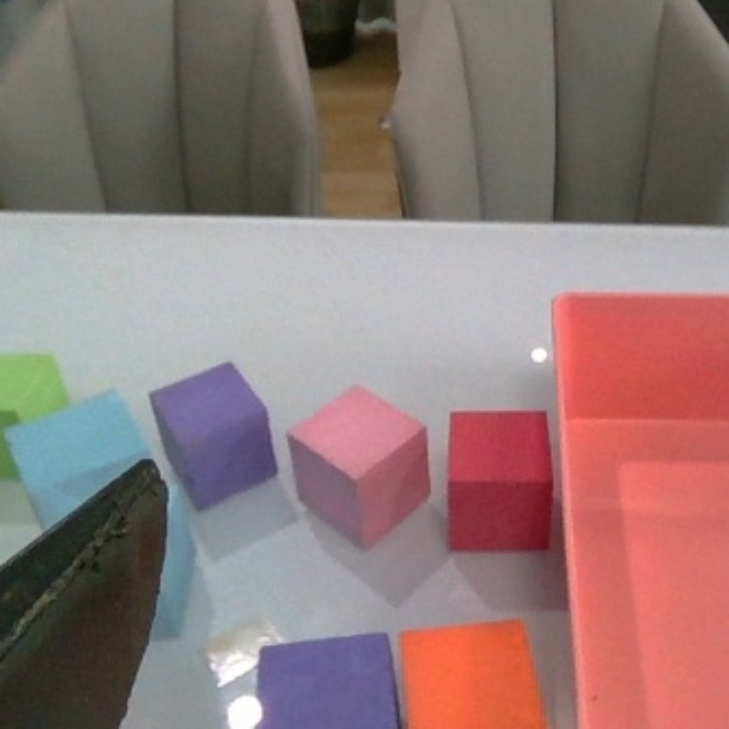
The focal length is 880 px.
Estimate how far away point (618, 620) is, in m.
0.489
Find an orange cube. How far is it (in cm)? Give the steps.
Location: (477, 727)
Endpoints: (410, 726), (543, 717)
Apparent size = sqrt((543 - 410)^2 + (726 - 717)^2) = 133 px
Actual size ≈ 5.7 cm
Distance = focal length * actual size / apparent size = 880 * 5.7 / 133 = 37.7 cm
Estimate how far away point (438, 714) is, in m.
0.376
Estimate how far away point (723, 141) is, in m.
1.013
